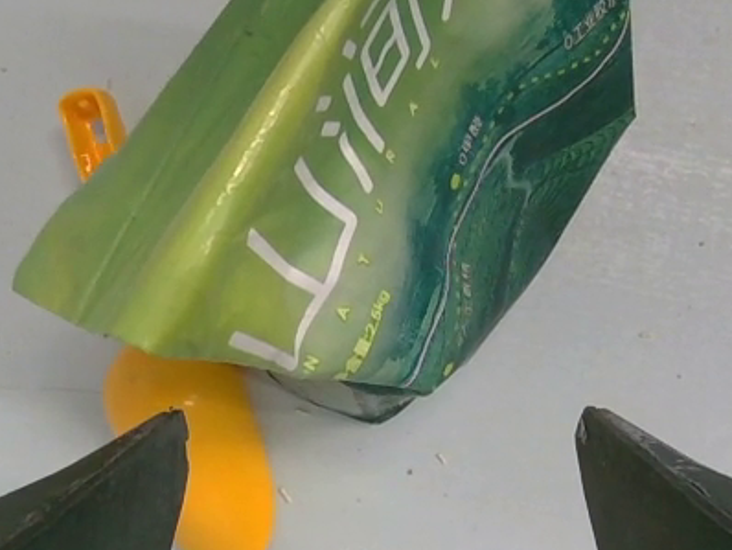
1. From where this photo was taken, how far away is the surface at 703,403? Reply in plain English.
Its depth is about 32.0 centimetres.
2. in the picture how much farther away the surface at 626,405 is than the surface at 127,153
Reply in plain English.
15.8 centimetres behind.
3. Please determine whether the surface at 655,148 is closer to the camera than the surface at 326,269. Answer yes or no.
No.
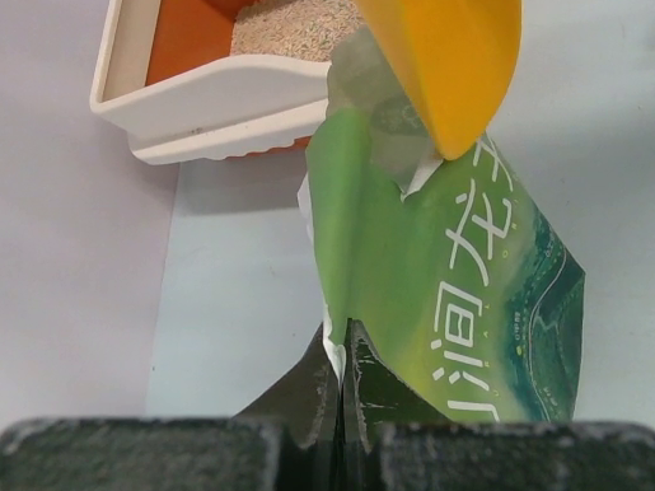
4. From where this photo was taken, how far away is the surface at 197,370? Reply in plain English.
Its depth is about 58.7 centimetres.
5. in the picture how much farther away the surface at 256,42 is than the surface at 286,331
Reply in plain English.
11.2 centimetres behind.
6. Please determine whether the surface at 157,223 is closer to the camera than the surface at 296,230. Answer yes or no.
No.
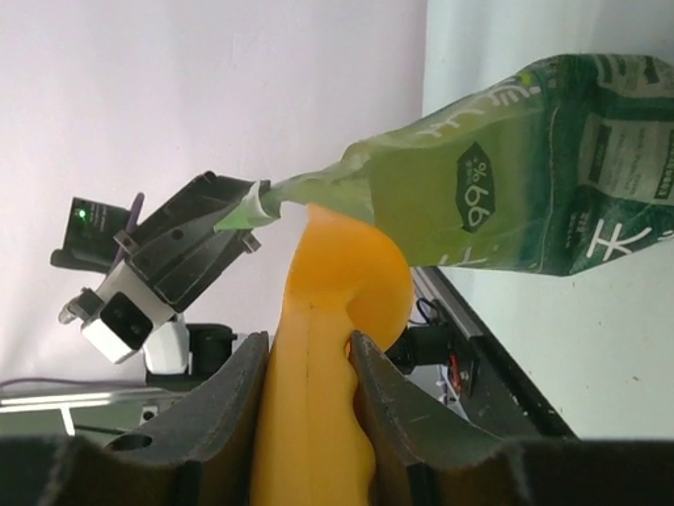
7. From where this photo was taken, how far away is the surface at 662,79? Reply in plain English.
Its depth is about 30.0 centimetres.
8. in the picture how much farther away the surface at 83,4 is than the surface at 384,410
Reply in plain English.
77.5 centimetres behind.
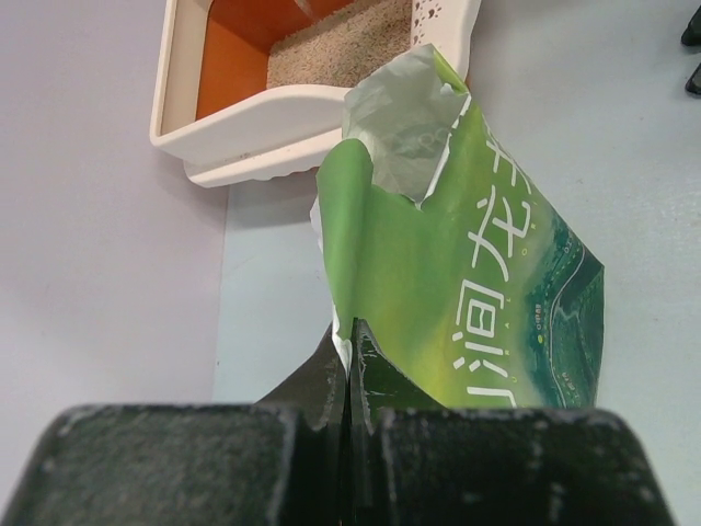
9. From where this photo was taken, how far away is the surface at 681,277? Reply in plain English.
Its depth is about 31.6 centimetres.
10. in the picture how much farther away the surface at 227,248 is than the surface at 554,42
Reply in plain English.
25.4 centimetres behind.
